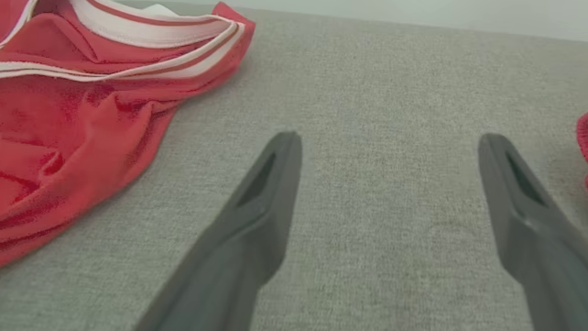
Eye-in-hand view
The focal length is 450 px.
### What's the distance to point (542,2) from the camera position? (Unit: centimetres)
51.6 centimetres from the camera.

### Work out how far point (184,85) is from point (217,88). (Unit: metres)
0.030 metres or so.

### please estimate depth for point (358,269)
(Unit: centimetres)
Its depth is about 18.8 centimetres.

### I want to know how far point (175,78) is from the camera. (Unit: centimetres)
It's 26.8 centimetres away.

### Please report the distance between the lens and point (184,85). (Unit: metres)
Depth: 0.270 metres.

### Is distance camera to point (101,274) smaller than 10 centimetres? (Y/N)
N

